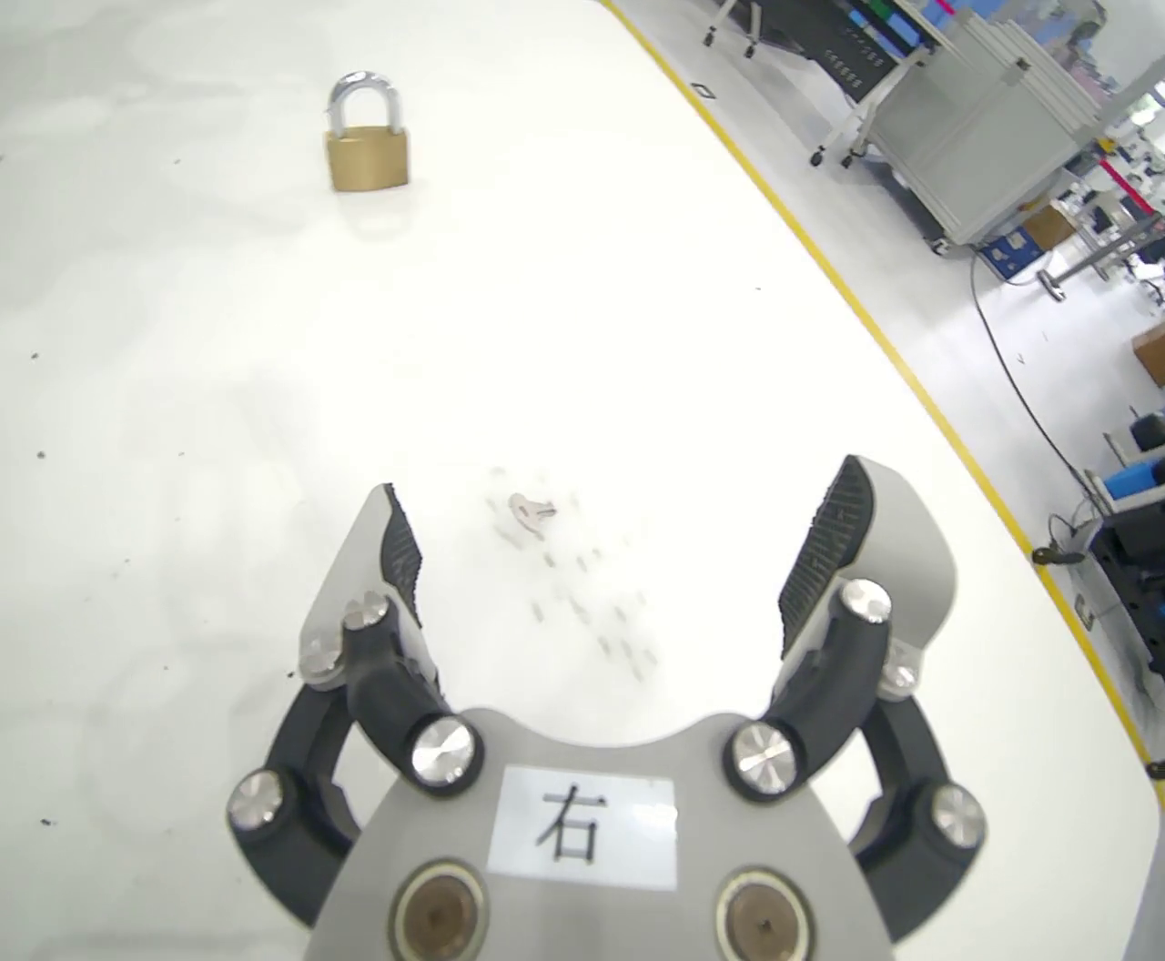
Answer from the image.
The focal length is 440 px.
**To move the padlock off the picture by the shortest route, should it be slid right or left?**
left

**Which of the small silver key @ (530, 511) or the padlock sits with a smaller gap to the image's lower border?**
the small silver key

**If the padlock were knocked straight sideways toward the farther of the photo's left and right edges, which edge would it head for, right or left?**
right

